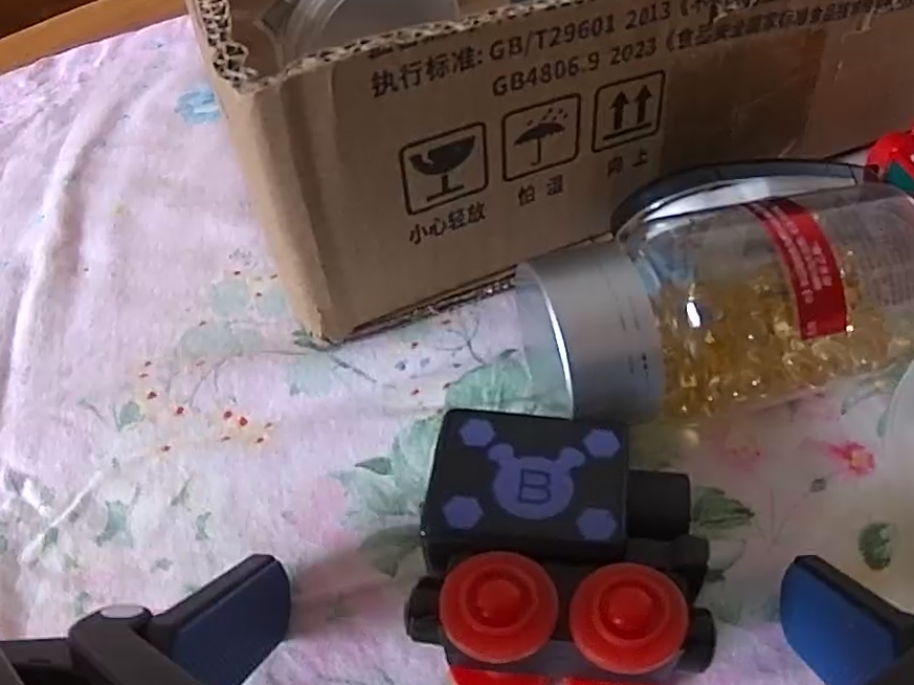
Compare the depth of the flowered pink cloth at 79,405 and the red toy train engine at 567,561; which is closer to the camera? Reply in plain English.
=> Out of the flowered pink cloth at 79,405 and the red toy train engine at 567,561, closest to the camera is the red toy train engine.
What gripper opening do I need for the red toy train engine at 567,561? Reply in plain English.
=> A gripper closing on the red toy train engine at 567,561 needs an opening of about 4.9 centimetres.
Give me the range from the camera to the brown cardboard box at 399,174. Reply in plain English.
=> The range from the camera to the brown cardboard box at 399,174 is 15.9 centimetres.
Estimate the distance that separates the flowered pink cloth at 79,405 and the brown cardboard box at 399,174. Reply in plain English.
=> Between the flowered pink cloth at 79,405 and the brown cardboard box at 399,174, the distance is 10.4 centimetres.
